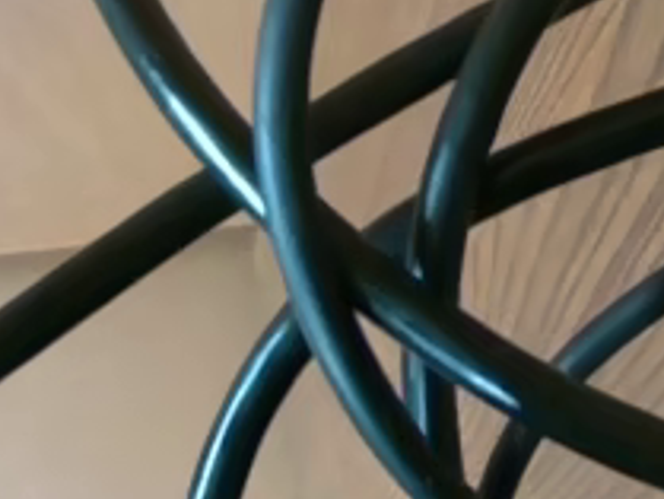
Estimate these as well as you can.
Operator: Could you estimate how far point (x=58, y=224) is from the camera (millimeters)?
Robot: 921mm.
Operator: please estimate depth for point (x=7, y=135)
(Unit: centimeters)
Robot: 77.1cm.
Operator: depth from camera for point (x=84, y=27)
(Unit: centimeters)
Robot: 66.9cm.
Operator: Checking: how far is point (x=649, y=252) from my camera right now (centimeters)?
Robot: 27.6cm.
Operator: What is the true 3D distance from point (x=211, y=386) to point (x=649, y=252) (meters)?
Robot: 0.763m.
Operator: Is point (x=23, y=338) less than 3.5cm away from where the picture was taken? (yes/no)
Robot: No.
